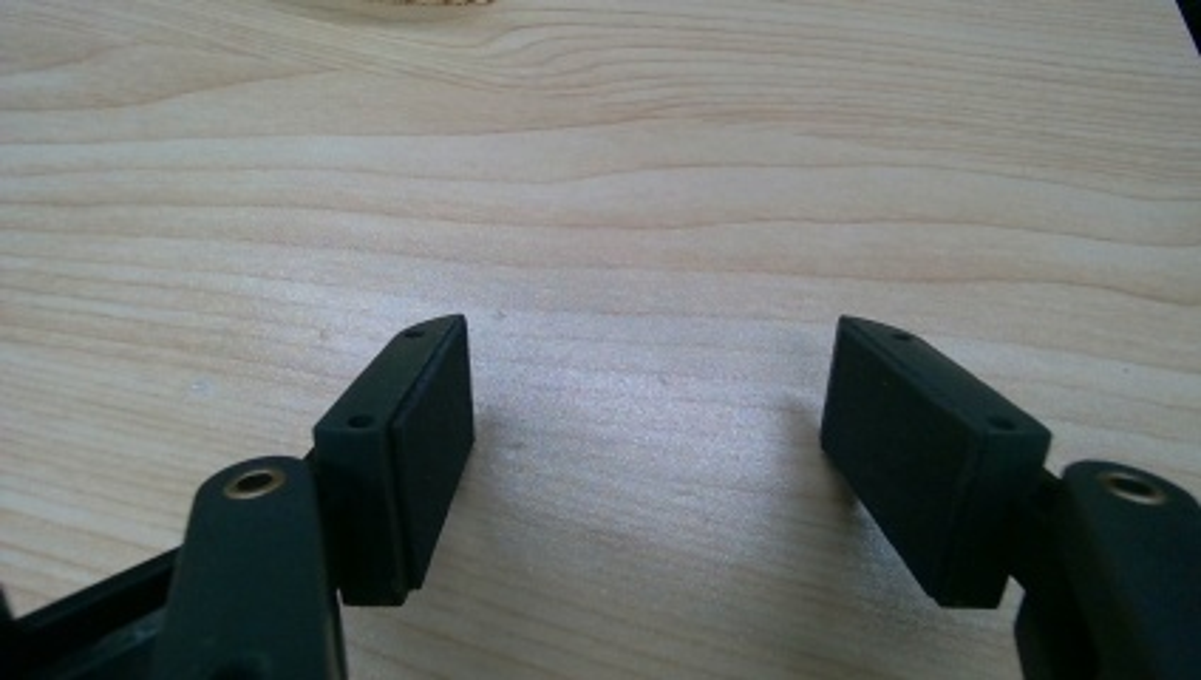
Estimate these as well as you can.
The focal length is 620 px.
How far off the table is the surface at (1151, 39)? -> About 0 millimetres
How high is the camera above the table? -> About 104 millimetres
